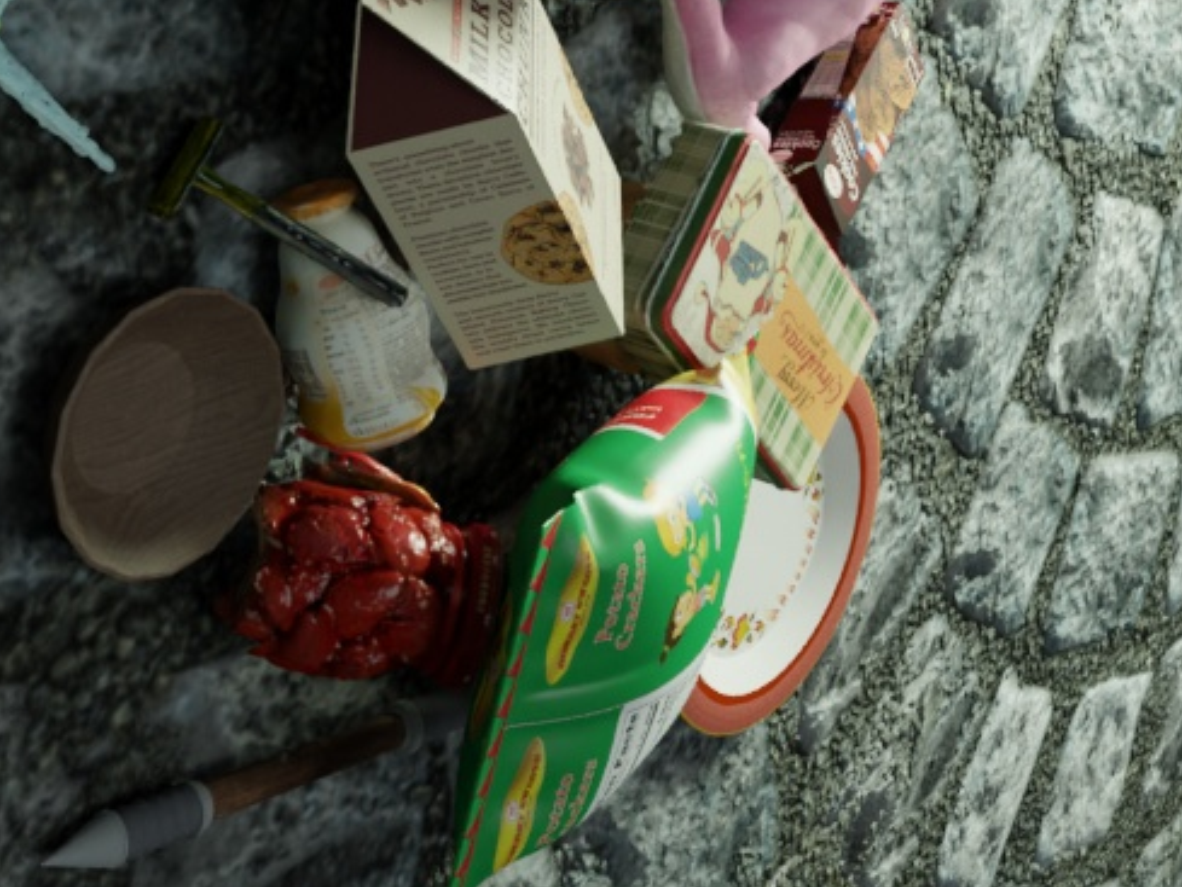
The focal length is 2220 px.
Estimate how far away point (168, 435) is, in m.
0.839
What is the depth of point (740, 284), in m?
1.100
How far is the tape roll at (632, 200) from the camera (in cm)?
110.7
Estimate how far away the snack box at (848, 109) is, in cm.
120.3
